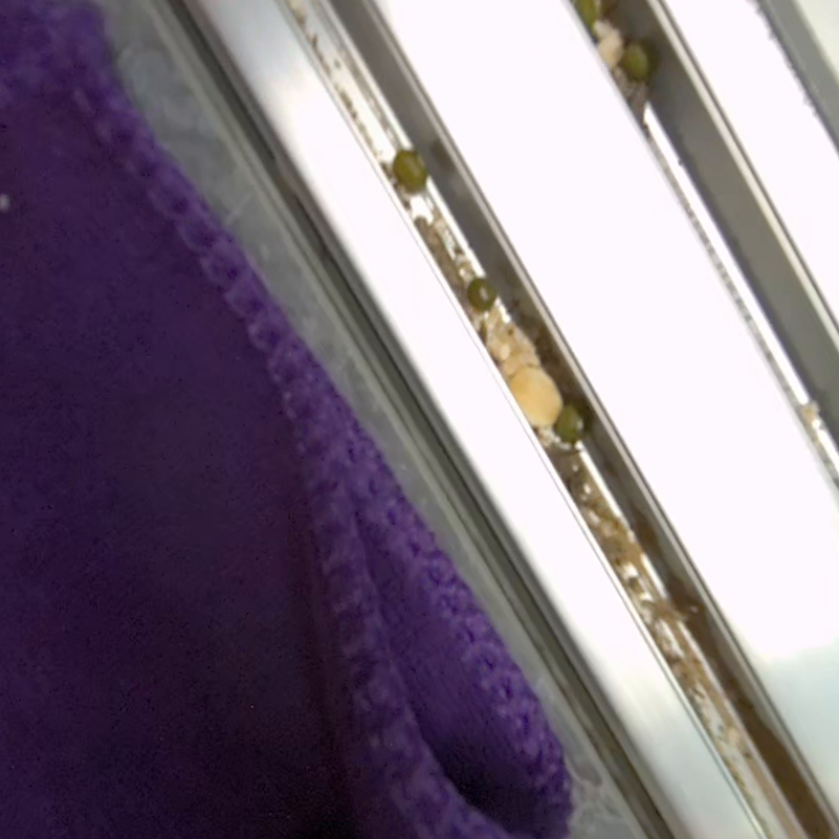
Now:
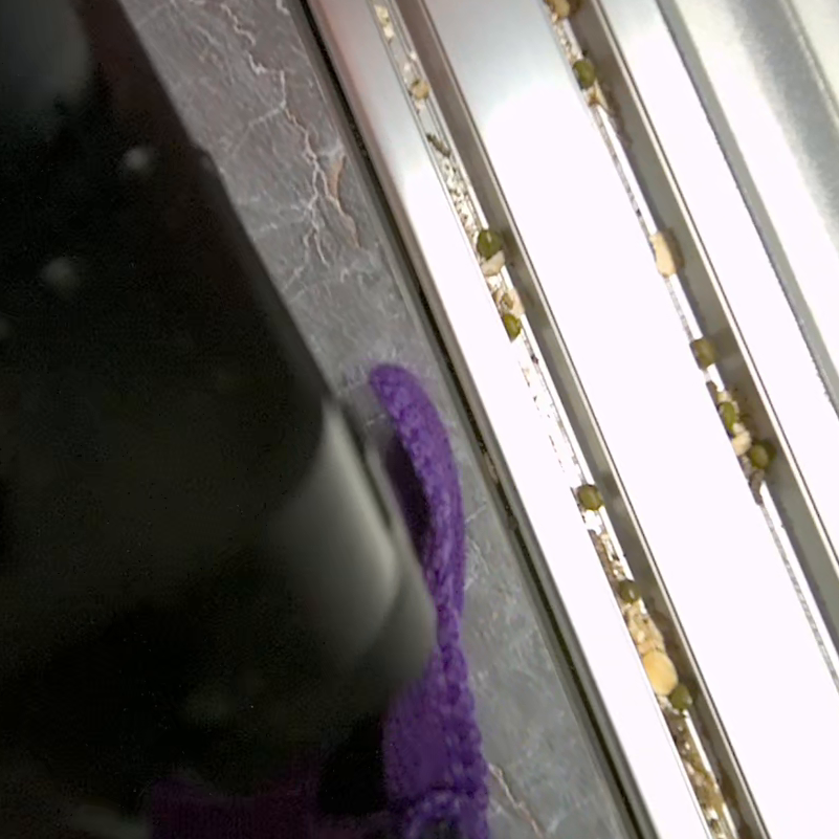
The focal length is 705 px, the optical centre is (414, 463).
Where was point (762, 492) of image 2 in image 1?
[646, 117]
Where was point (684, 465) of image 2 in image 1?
[533, 98]
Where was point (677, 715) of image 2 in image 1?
[568, 451]
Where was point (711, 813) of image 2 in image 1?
[628, 569]
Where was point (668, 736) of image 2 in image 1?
[557, 479]
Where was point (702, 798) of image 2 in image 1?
[612, 552]
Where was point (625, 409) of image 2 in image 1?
[440, 30]
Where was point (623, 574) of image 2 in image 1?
[472, 272]
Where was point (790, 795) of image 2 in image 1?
[727, 526]
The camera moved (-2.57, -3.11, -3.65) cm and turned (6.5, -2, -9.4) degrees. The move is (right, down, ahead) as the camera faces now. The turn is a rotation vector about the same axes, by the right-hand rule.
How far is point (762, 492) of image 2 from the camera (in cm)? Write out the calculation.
Match in image 1: (646, 117)
Lens distortion: small, but non-square pixels can throw off triangulation
Estimated depth ≈ 13.2 cm
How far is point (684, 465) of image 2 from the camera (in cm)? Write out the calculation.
Match in image 1: (533, 98)
Lens distortion: small, but non-square pixels can throw off triangulation
Estimated depth ≈ 13.2 cm
